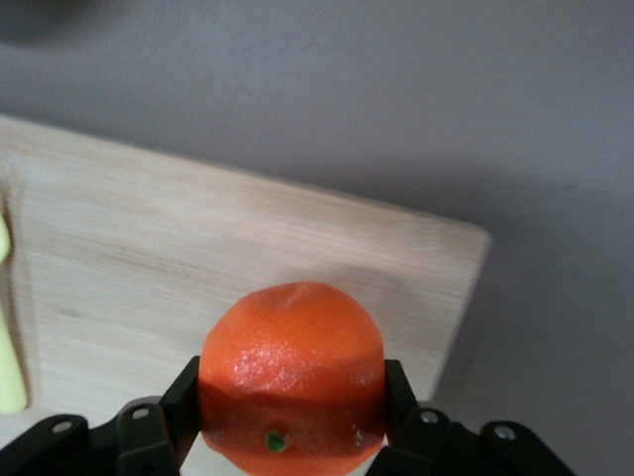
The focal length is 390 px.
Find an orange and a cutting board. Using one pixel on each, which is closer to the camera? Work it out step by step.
Orange: pixel (291, 372), depth ≈ 12.0 cm
Cutting board: pixel (140, 243), depth ≈ 21.3 cm
Depths: 12.0 < 21.3
Closer to the camera: orange
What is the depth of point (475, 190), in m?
0.201
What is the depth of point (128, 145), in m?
0.202
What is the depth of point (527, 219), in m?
0.203
